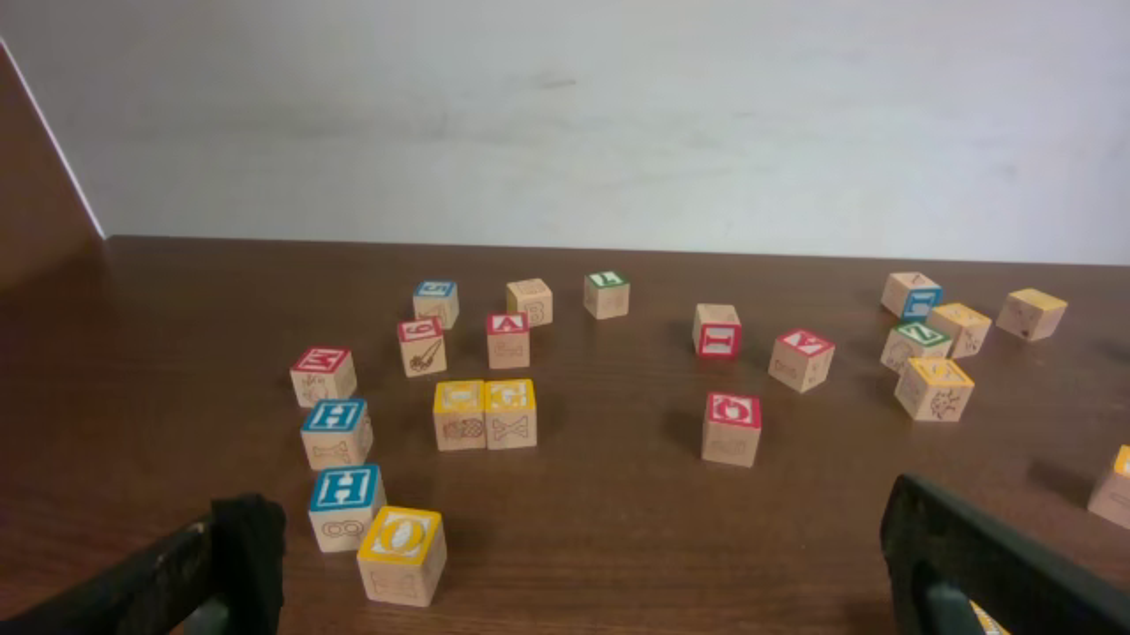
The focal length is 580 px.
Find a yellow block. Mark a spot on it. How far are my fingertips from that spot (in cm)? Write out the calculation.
Where the fingertips would meet: at (559, 521), depth ≈ 9.5 cm
Yellow block: at (401, 531), depth ≈ 26.2 cm
Forward = object depth − fingertip depth = 26.2 − 9.5 = 16.7 cm
Right of the fingertips ≈ -7.4 cm
Down from the fingertips ≈ 6.4 cm
Distance = √(forward² + right² + down²) = √(16.7² + (-7.4)² + 6.4²) = 19.4 cm
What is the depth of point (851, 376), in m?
0.434
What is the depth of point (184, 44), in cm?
57.4
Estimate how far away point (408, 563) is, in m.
0.249
